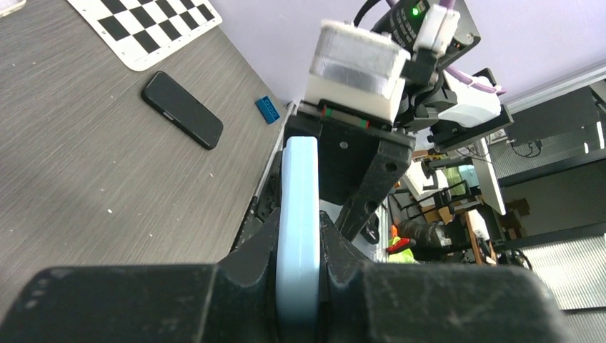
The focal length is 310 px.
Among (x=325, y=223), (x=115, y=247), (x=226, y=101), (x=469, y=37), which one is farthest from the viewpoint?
(x=226, y=101)

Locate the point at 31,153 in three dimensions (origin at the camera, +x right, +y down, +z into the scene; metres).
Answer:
(-0.311, -0.022, 0.350)

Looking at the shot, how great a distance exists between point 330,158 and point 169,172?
355mm

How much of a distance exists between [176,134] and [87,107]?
0.136m

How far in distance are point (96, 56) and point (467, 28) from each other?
491 mm

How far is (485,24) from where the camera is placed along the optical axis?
0.669 m

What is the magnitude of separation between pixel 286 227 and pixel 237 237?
1.620 ft

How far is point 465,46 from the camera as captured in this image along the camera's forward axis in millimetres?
215

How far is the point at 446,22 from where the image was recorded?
0.637ft

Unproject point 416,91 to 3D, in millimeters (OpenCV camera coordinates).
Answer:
(103, -74, 279)

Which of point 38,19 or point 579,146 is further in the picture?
point 579,146

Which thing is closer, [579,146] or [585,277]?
[585,277]

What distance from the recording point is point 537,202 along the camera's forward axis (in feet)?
13.038

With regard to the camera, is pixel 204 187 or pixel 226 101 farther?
pixel 226 101

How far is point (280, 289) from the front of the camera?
78 millimetres

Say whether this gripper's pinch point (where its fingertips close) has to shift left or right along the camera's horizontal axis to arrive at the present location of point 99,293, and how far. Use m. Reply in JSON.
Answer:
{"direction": "left", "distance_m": 0.018}

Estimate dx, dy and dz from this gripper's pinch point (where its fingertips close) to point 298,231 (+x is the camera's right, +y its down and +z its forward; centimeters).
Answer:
(0.2, -0.1, -5.9)

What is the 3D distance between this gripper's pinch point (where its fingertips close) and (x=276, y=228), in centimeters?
4.3

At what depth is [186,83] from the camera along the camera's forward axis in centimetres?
58.5

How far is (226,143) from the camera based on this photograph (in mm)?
617

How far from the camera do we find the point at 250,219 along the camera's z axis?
59.6 centimetres

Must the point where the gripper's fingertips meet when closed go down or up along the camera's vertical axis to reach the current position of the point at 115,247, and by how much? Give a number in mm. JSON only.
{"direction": "down", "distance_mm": 77}

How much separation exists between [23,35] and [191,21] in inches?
12.92

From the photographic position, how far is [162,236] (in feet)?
1.450

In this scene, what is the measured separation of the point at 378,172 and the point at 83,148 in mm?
389

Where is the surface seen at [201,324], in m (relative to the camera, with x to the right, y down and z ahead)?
(-0.011, 0.016, 0.033)

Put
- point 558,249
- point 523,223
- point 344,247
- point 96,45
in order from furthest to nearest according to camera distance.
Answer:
point 523,223 > point 558,249 > point 96,45 > point 344,247
